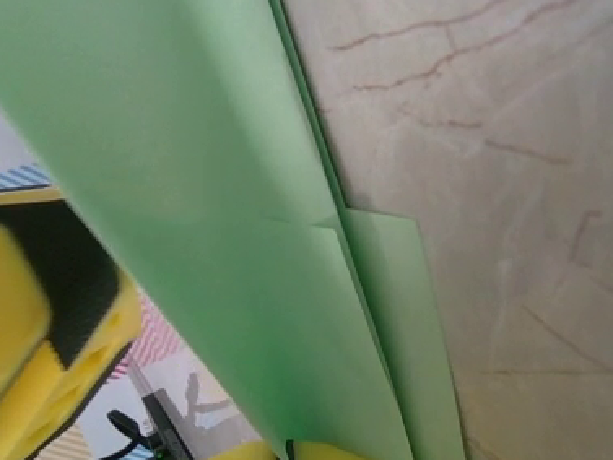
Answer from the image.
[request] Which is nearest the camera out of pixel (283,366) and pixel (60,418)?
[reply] Pixel (283,366).
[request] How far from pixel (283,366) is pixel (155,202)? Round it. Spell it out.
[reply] Three centimetres.
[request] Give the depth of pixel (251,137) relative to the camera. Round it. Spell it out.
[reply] Eight centimetres.
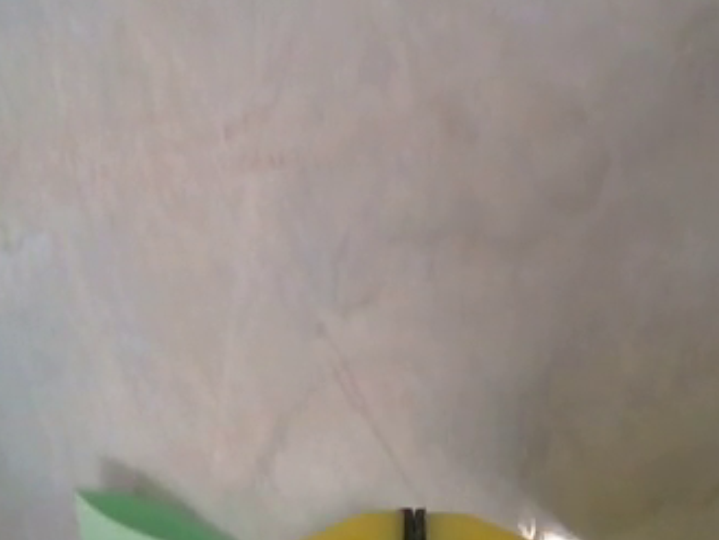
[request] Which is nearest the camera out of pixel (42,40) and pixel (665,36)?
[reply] Pixel (665,36).
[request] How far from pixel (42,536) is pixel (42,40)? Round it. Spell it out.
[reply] Ten centimetres.
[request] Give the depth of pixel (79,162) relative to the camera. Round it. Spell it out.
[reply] Fifteen centimetres.
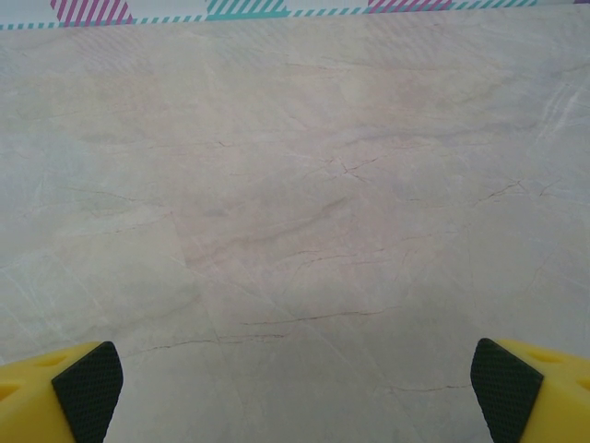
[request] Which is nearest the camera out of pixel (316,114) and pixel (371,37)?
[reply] Pixel (316,114).
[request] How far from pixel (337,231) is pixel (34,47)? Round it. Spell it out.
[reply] Thirty-six centimetres.
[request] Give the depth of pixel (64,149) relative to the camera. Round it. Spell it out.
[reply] Twenty-five centimetres.
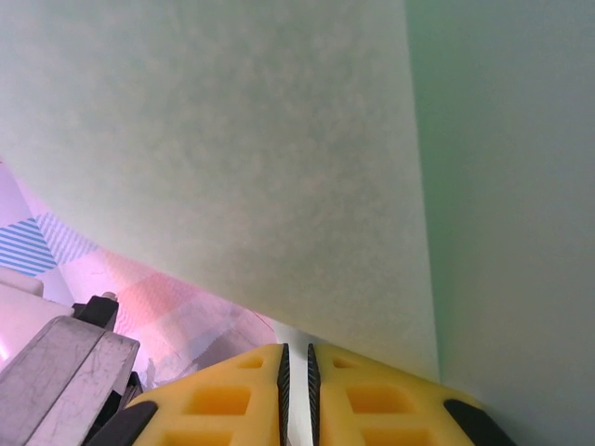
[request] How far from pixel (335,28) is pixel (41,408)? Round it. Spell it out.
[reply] Nine centimetres.
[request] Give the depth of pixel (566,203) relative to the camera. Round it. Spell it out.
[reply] Four centimetres.
